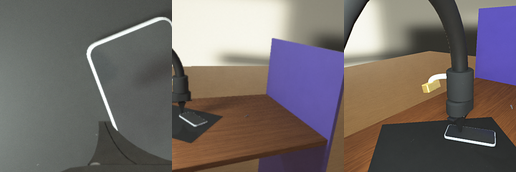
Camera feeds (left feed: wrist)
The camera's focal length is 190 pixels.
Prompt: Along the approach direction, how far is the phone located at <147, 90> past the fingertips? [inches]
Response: Looks like 1.3in.

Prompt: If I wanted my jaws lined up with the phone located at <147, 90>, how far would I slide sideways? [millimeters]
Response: Roughly 44mm right.

